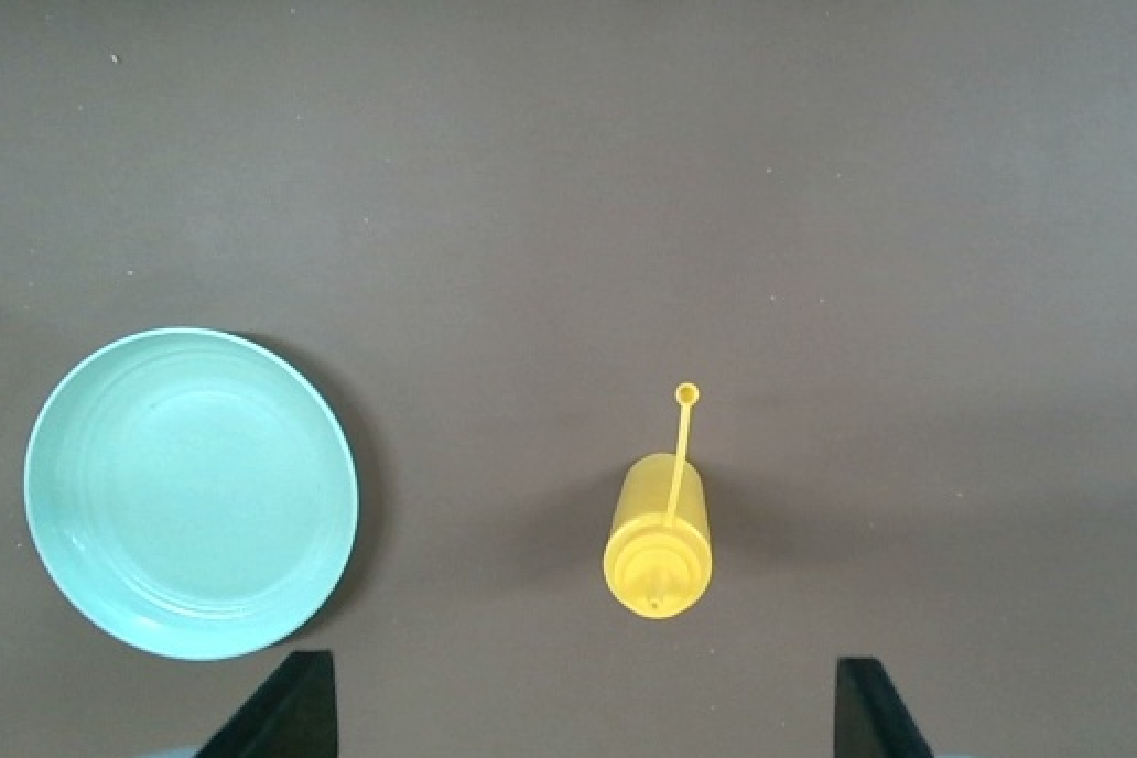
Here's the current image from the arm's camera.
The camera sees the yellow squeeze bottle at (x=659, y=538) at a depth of 365 mm.
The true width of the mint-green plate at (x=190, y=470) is 195 mm.
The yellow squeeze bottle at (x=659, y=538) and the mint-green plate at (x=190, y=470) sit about 320 mm from each other.
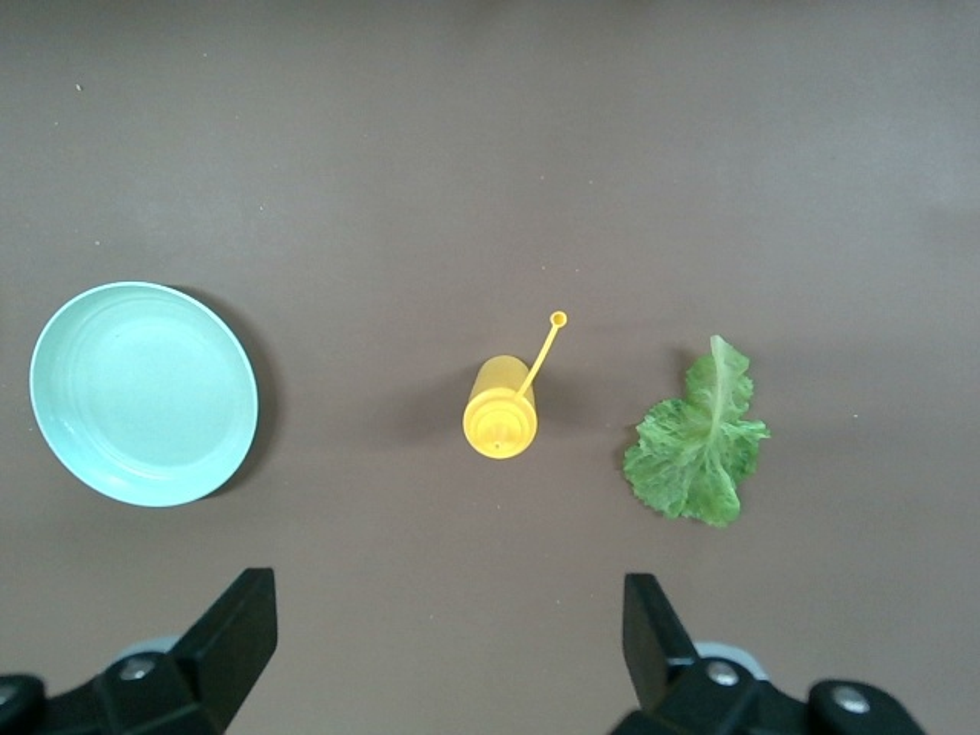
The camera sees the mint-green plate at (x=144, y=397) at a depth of 527 mm.
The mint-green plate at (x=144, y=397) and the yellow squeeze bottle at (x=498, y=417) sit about 352 mm from each other.
